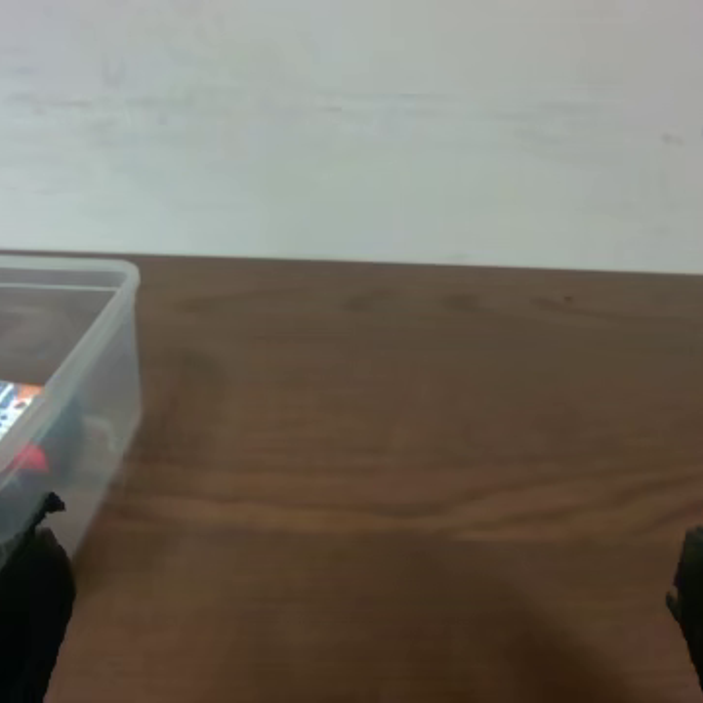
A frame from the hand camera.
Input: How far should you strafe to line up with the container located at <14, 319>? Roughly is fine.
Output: Left by 21 cm.
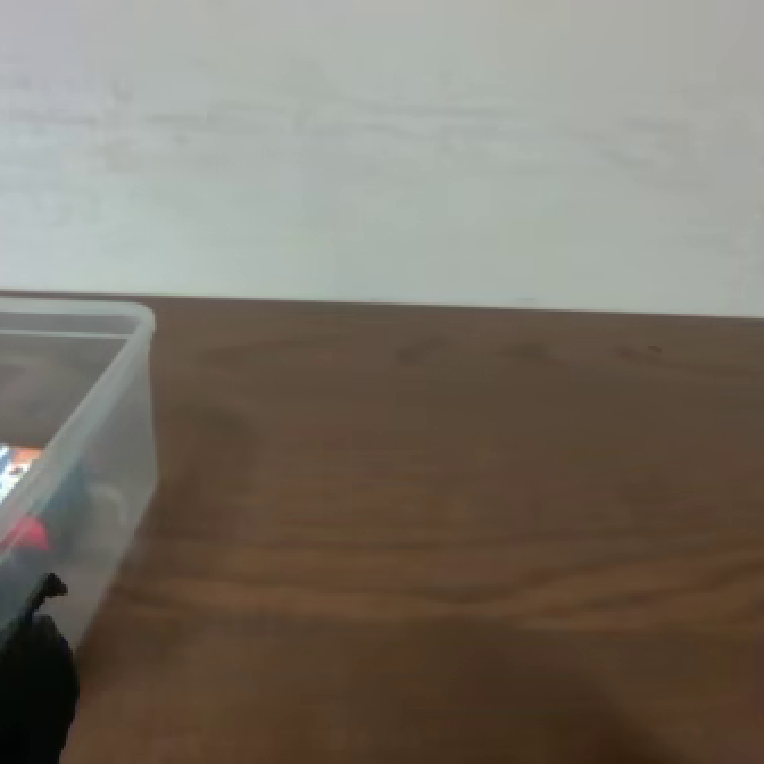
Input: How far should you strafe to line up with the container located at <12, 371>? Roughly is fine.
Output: Left by 21 cm.
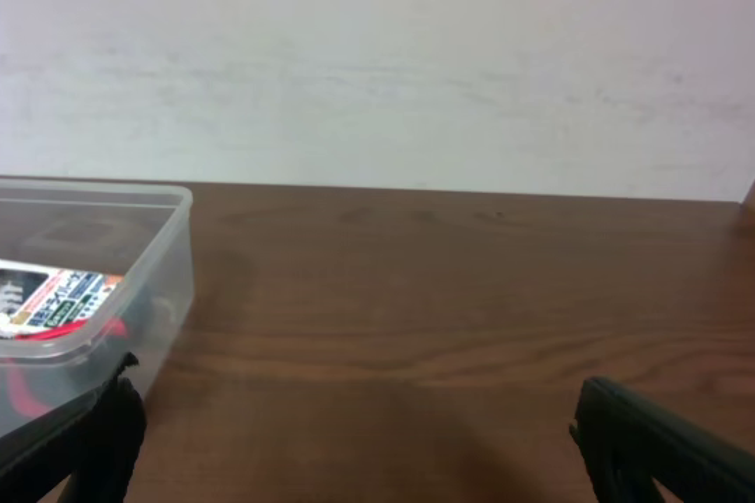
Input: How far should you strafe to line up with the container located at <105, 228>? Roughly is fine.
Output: Left by 21 cm.
